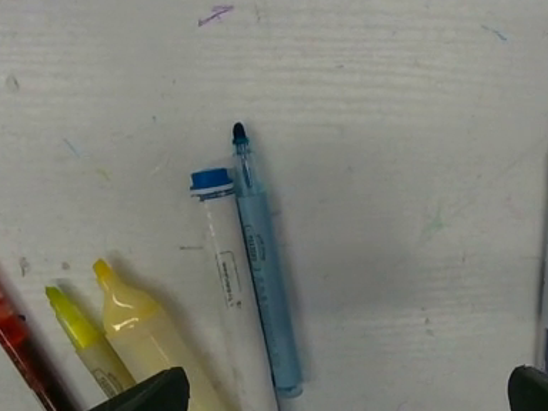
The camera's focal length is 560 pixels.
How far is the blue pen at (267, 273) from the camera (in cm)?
21.1
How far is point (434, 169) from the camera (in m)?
0.212
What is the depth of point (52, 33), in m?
0.190
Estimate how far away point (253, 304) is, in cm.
20.9
